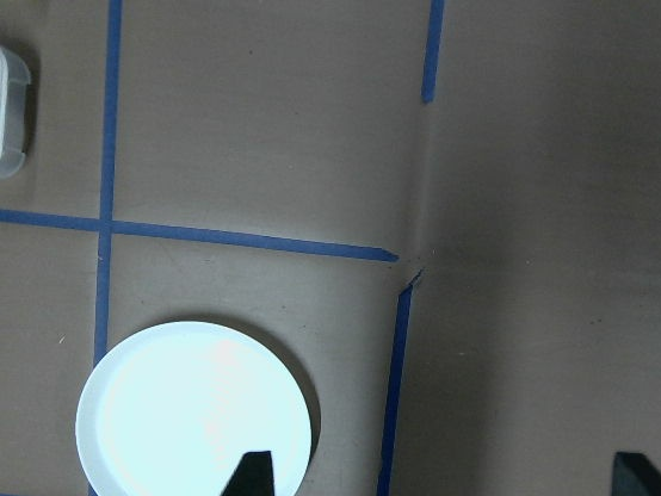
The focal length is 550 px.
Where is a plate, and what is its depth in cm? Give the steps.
Position in the image: (186, 396)
Opposite edges: (76, 440), (306, 405)
Size in the image = sqrt((306 - 76)^2 + (440 - 405)^2) = 233 px
Actual size: about 18.4 cm
Distance = focal length * actual size / size in the image = 550 * 18.4 / 233 = 43.4 cm
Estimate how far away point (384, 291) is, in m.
0.44
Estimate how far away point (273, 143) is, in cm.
42.3
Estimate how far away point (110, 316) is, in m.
0.44
